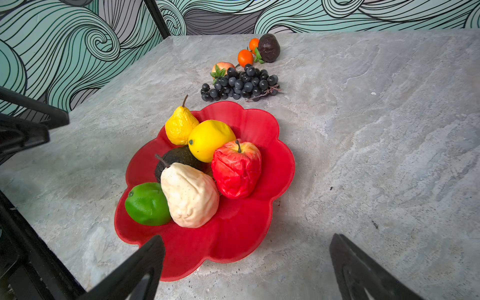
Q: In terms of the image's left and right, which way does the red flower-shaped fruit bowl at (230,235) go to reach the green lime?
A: Left.
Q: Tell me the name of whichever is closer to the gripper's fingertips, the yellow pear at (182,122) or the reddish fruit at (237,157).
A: The reddish fruit.
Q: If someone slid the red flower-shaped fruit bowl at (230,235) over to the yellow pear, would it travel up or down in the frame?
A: Up.
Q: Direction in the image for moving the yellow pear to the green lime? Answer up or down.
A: Down.
